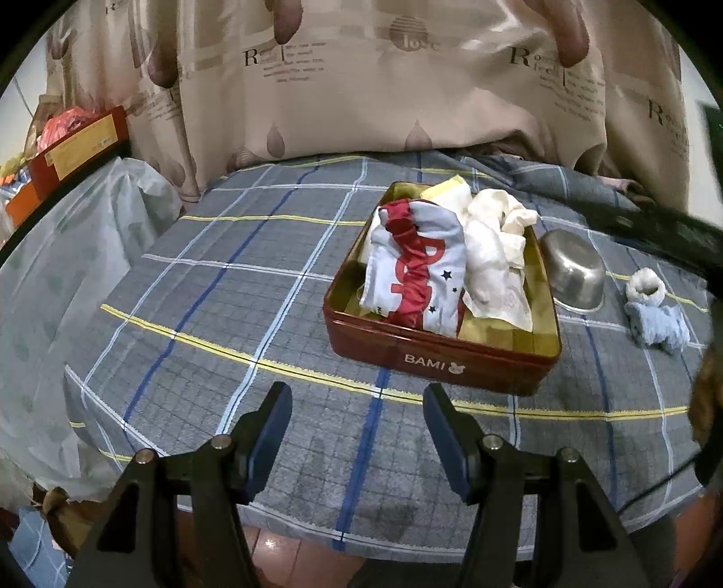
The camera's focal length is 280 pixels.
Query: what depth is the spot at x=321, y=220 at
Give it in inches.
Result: 14.3 inches.
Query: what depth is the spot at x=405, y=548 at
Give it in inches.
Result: 4.9 inches.
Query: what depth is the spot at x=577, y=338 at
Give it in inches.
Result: 8.4 inches.
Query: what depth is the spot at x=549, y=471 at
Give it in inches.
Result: 2.4 inches.
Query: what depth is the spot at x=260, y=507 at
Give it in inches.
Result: 5.6 inches.
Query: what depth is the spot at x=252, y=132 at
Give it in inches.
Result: 19.6 inches.
